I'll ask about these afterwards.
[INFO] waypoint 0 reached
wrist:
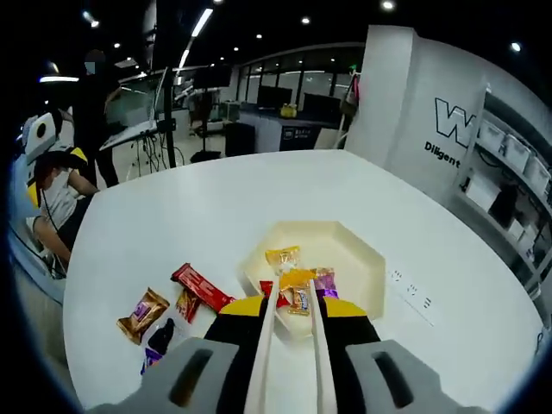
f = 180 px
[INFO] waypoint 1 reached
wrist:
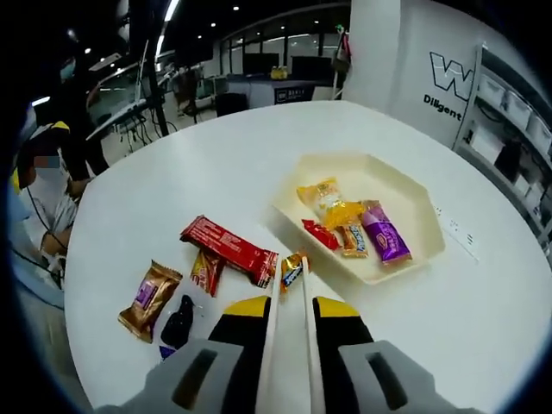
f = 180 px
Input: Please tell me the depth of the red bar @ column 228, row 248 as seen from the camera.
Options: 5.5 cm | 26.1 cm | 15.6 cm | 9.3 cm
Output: 15.6 cm
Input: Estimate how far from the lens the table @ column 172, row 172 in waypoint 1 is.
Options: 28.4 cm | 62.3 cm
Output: 28.4 cm
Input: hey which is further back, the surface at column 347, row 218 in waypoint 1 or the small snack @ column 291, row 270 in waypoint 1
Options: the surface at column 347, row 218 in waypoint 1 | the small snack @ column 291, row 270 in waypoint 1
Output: the surface at column 347, row 218 in waypoint 1
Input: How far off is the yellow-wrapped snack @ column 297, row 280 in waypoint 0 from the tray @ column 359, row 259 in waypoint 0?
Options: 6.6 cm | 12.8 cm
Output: 12.8 cm
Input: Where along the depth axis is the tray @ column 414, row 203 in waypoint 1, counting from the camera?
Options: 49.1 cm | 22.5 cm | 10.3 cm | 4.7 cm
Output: 22.5 cm
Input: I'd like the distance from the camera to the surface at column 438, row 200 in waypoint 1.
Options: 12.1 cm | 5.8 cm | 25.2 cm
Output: 25.2 cm
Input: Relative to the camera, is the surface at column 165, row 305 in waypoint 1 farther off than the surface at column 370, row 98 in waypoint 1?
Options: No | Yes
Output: No
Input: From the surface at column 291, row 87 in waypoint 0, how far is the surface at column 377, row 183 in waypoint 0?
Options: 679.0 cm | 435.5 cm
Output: 435.5 cm
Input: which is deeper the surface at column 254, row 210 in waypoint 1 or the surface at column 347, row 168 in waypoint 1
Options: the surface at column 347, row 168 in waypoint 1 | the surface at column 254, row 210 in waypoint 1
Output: the surface at column 347, row 168 in waypoint 1
